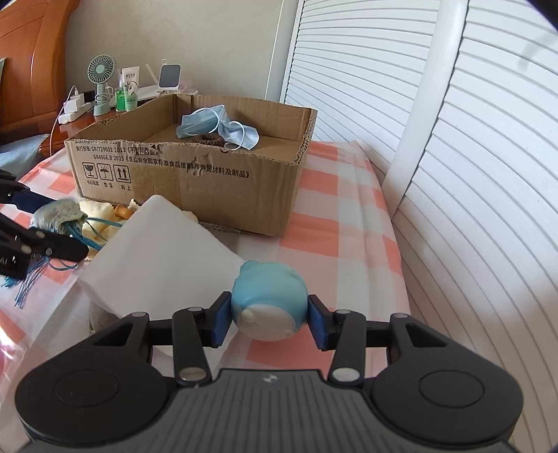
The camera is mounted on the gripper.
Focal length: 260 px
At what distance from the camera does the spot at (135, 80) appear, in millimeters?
About 575 mm.

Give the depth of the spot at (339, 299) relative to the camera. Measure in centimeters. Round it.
The spot at (339, 299) sits about 20 cm away.

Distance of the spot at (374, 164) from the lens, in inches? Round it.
Maybe 18 in.

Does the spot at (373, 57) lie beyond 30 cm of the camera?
Yes

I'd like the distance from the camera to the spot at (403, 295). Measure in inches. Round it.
Its depth is about 8 in.

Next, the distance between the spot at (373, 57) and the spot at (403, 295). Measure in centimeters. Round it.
I'd say 46 cm.

